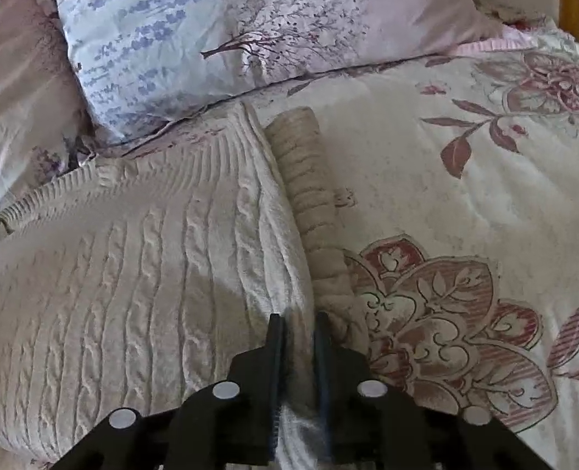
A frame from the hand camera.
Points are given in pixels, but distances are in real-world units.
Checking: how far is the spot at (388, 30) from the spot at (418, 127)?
About 10.3 centimeters.

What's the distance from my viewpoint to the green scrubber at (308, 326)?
The camera can't see the green scrubber from here.

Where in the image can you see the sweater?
(108, 278)

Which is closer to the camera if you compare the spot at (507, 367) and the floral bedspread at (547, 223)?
Looks like the spot at (507, 367).

